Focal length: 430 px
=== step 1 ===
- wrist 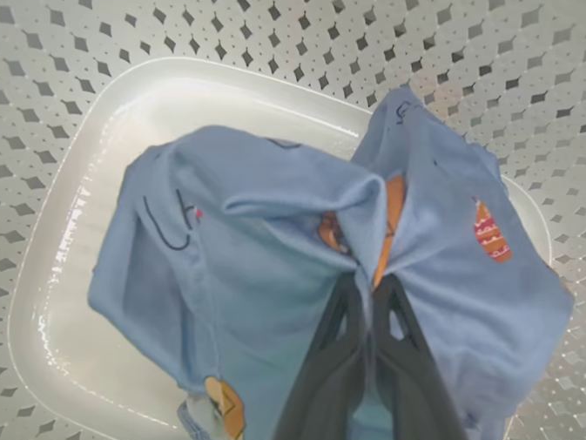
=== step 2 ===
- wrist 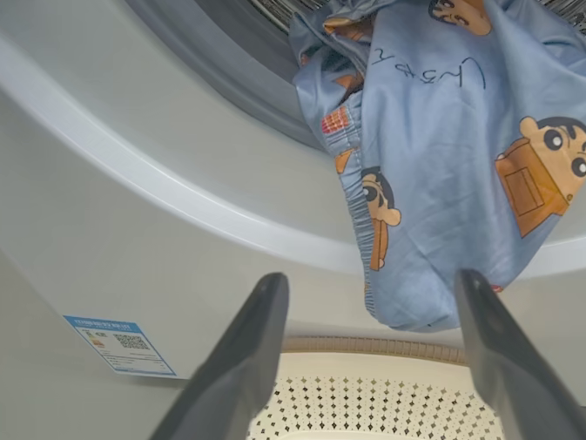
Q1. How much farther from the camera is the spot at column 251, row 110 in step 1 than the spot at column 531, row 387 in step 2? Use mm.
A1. 149 mm

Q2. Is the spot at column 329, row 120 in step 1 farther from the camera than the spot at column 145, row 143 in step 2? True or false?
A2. false

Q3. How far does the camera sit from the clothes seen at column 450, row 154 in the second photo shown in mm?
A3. 181 mm

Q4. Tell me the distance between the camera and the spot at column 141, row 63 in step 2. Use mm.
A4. 220 mm

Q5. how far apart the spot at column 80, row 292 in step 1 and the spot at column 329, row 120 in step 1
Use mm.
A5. 140 mm

